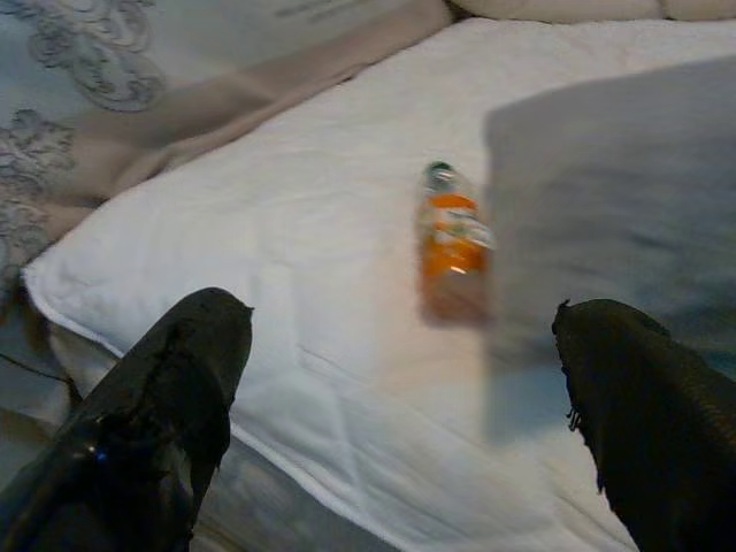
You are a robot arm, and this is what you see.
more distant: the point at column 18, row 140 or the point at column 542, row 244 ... point at column 18, row 140
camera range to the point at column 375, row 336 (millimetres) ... 318
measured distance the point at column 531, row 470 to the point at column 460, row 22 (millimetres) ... 1039
